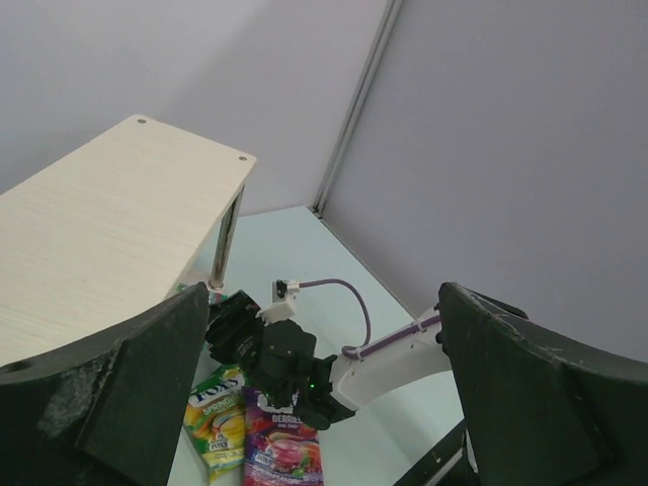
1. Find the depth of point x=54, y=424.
6.6 cm.
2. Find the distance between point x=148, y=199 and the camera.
46.0 cm.
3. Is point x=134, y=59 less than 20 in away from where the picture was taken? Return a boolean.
False
